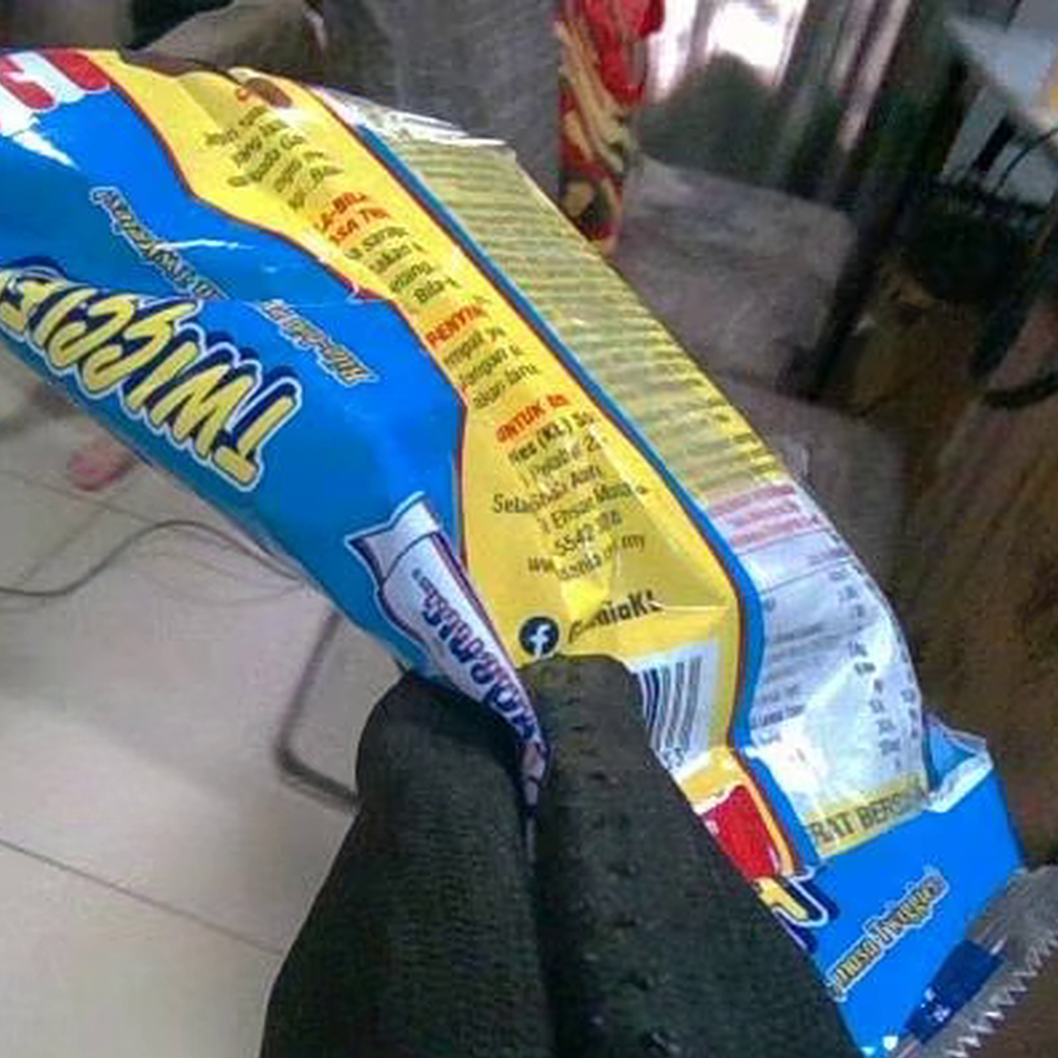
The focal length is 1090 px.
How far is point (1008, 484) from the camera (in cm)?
94.2
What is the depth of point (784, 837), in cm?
12.1
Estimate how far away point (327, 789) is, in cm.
108.9
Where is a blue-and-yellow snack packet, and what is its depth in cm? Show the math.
Location: (490, 426)
Opposite edges: (23, 51), (1049, 910)
Size in the image = √((1049 − 23)² + (910 − 51)²) = 1338 px
Real size ≈ 14.9 cm
Depth = focal length × real size / size in the image = 1090 × 14.9 / 1338 = 12.1 cm
